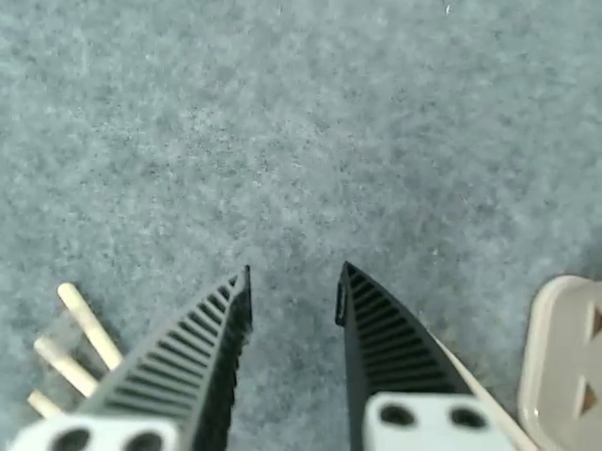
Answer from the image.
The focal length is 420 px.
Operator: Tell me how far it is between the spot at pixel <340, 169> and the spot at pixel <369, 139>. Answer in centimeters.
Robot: 1.9 centimeters
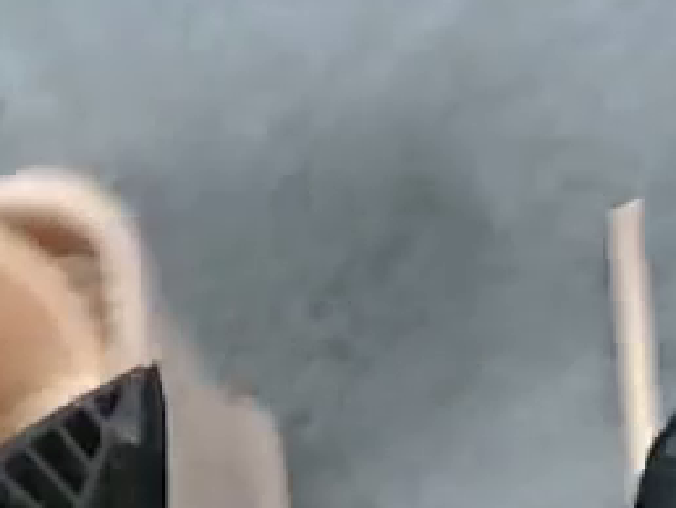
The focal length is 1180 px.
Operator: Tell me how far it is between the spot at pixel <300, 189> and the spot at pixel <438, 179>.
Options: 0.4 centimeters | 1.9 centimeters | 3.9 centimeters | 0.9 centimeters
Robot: 3.9 centimeters
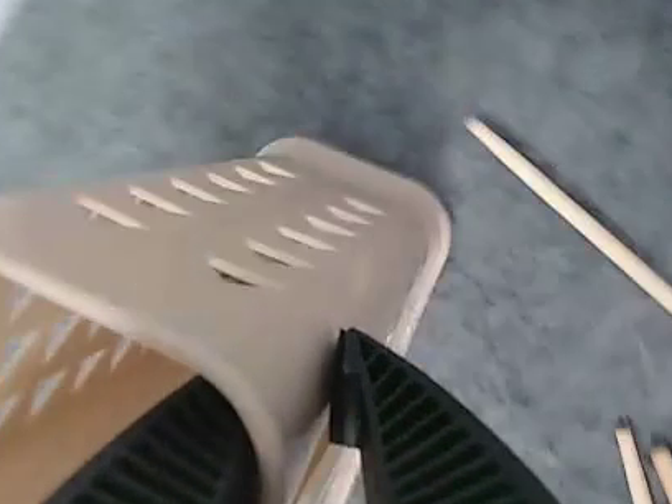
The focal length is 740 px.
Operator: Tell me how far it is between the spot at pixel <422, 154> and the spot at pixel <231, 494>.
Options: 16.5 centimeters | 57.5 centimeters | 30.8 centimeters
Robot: 16.5 centimeters
